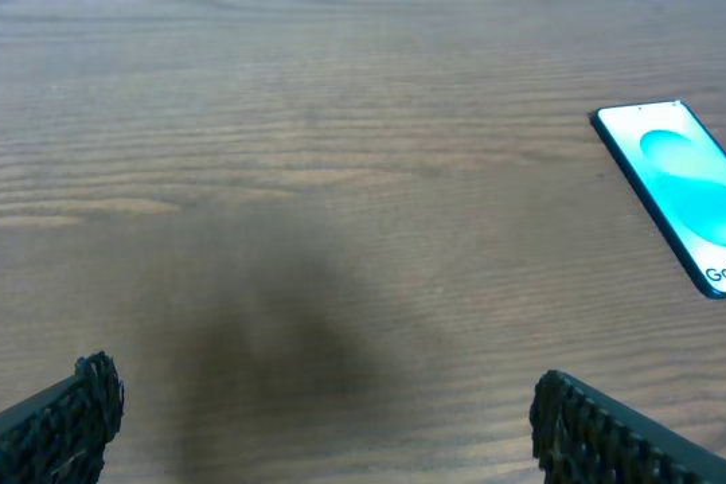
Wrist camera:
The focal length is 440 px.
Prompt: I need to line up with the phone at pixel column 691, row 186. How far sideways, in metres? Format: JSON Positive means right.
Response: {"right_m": 0.246}

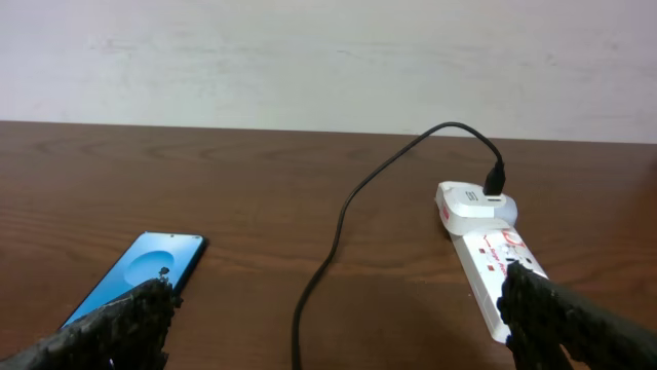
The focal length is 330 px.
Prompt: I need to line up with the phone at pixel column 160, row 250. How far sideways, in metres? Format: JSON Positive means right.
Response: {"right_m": -0.166}

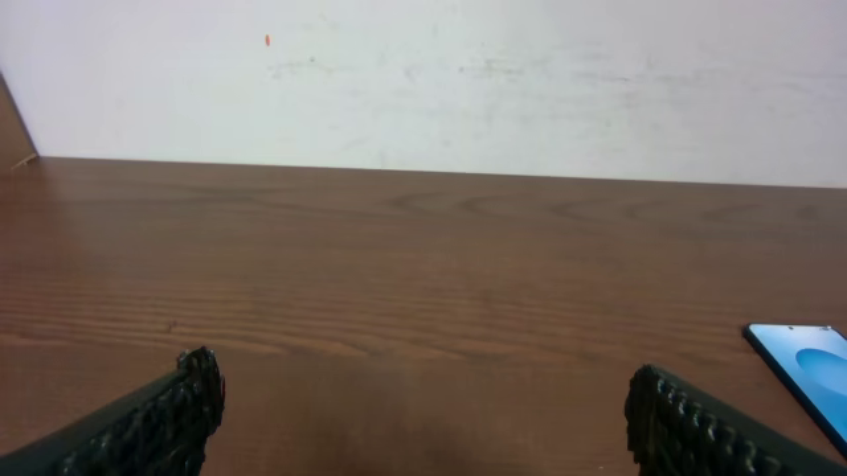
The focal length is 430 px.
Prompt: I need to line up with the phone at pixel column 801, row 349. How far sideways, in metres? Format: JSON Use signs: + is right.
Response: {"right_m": 0.291}

